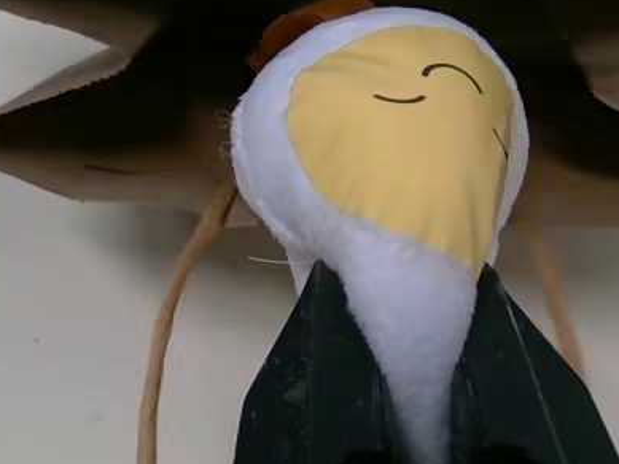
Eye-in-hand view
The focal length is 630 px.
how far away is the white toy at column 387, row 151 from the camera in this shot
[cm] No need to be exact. 8 cm from the camera.
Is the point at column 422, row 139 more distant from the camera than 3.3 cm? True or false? True.
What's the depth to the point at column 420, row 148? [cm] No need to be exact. Around 8 cm.
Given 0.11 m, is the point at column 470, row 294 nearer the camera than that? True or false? True.
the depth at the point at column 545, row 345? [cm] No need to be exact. 7 cm, roughly.
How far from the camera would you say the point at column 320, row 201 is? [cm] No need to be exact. The depth is 8 cm.
